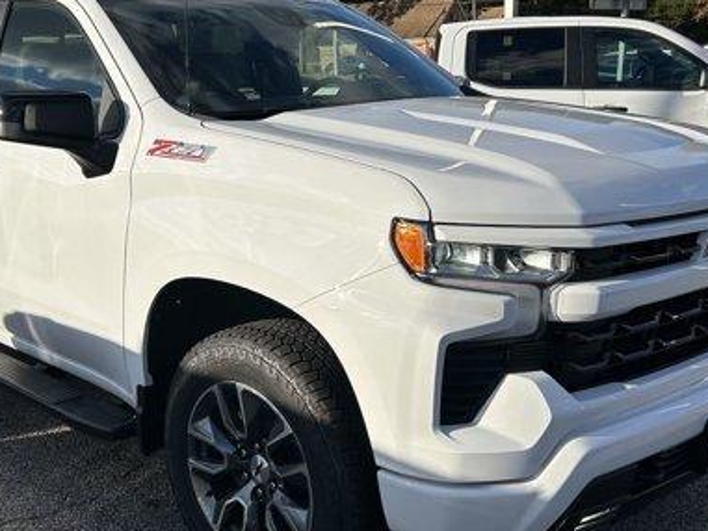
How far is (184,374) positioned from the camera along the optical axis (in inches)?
112

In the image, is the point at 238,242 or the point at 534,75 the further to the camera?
the point at 534,75

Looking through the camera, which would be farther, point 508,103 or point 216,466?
point 508,103

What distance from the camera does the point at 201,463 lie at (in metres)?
2.92

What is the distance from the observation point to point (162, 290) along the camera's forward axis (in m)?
2.95

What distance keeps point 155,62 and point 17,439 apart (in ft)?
6.05

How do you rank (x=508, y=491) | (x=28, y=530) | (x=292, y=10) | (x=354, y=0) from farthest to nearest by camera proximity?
(x=354, y=0), (x=292, y=10), (x=28, y=530), (x=508, y=491)

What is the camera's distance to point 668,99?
817 centimetres

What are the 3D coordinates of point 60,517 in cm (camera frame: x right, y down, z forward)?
(-106, 91, 341)

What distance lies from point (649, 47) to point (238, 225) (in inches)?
253

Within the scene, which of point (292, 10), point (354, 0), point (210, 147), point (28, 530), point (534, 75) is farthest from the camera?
point (354, 0)

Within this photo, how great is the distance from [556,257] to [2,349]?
102 inches

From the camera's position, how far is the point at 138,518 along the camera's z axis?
3398 millimetres

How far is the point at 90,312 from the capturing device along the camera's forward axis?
3259 millimetres

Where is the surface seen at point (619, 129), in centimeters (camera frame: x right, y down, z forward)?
(83, -43, 311)

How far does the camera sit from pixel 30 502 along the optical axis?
352cm

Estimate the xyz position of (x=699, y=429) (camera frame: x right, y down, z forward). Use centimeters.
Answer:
(92, 44, 265)

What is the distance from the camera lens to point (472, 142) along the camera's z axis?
2759 mm

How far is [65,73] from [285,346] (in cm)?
156

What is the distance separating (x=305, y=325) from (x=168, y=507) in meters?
1.25

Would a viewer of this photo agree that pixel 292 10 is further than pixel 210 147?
Yes

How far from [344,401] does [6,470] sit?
75.6 inches

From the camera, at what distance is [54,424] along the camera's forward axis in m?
4.25
